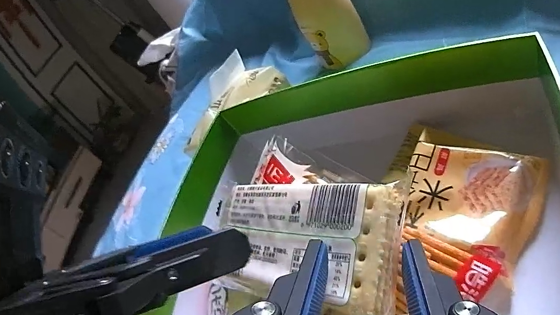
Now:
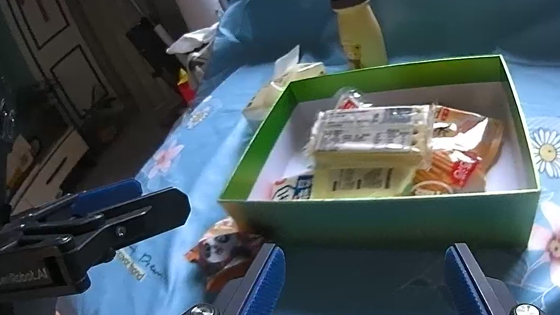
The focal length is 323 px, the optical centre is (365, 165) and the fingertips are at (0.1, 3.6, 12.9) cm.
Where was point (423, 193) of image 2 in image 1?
out of view
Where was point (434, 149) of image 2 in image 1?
[423, 235]
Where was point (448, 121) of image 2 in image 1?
[448, 177]
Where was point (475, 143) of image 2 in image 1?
[498, 221]
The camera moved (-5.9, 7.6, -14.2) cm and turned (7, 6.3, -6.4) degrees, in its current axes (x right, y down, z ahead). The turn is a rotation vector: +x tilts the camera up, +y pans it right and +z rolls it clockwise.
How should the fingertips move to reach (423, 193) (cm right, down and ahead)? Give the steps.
Match in image 1: out of view, so can't triangulate
Depth by eye ≈ 27.2 cm
Right of the camera = (x - centre x) * depth / focal length = (423 - 365) * 27.2 / 323 = 4.9 cm
Down from the camera = (y - centre y) * depth / focal length = (193 - 165) * 27.2 / 323 = 2.4 cm
From the fingertips = (right, down, depth) - fingertips = (4.9, 2.4, 27.2) - (0.1, 3.6, 12.9) = (4.8, -1.2, 14.3) cm
Between the fingers? no
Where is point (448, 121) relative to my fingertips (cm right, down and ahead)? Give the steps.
Match in image 1: (448, 177)
Lens distortion: small
Without the rotation = (448, 177) rotated by (-7, -6.3, 6.4) degrees = (408, 223)
Disparity in y = 223 - 121 = 102 px
Pixels from centre = 223 - 165 = 58 px
Depth = (focal length * move down - pixels from centre * move ahead) / disparity = (323 * 7.6 - 58 * (-14.2)) / 102 = (2454.8 - (-823.6)) / 102 = 3278.4 / 102 = 32.1 cm
Right of the camera ≈ 8.5 cm
Down from the camera ≈ -4.5 cm
From the fingertips = (right, down, depth) - fingertips = (8.5, -4.5, 32.1) - (0.1, 3.6, 12.9) = (8.4, -8.1, 19.2) cm
Between the fingers? no
